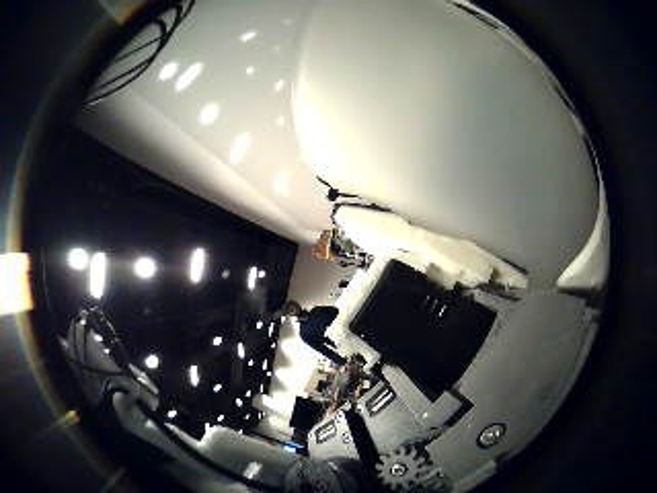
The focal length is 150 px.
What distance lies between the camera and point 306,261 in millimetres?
5551

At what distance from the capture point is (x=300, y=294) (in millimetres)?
5272

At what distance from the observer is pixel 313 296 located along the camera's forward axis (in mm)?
5130

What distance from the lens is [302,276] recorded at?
543.7 centimetres

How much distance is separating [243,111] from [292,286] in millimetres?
5413

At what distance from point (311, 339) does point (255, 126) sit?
1982 mm

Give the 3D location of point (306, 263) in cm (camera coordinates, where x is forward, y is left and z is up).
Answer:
(553.2, 81.8, -76.5)

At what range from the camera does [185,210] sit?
6.602ft

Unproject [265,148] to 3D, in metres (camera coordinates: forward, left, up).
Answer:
(0.839, 0.392, 0.572)

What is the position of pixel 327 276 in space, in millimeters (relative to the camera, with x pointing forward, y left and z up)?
(5194, 86, -1130)

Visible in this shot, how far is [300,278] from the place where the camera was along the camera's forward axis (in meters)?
5.435

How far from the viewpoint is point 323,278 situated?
17.122 feet

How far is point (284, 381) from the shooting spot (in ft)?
15.246

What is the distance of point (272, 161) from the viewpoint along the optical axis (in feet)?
3.161
